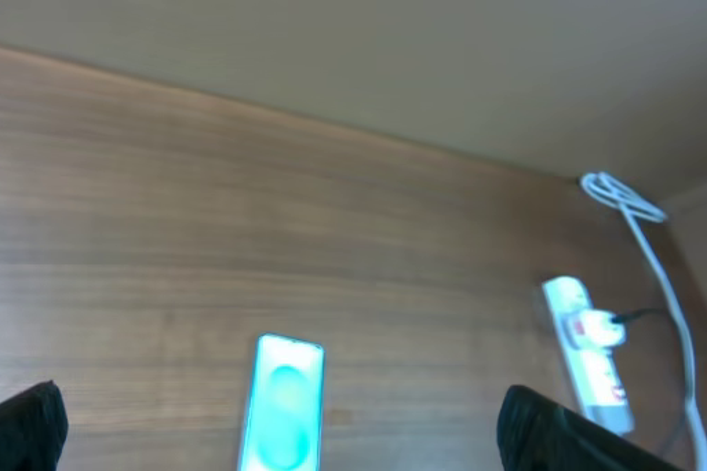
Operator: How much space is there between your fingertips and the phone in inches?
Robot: 13.1
